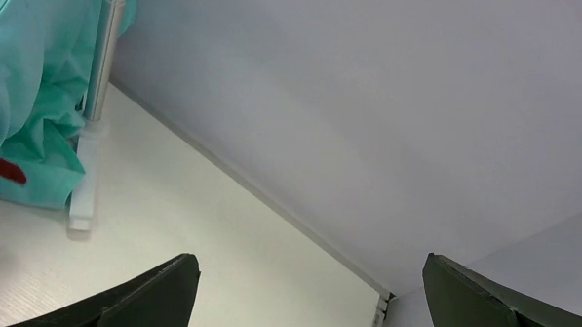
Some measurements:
(1) teleop check: sideways distance from claw to the teal garment at (49, 14)?
[A] right: 255 millimetres [B] left: 255 millimetres
Solution: B
(2) Along the approach direction, how far must the gripper still advance to reach the teal garment at (49, 14)?
[A] 599 millimetres [B] 301 millimetres [C] 151 millimetres [D] 76 millimetres
Solution: B
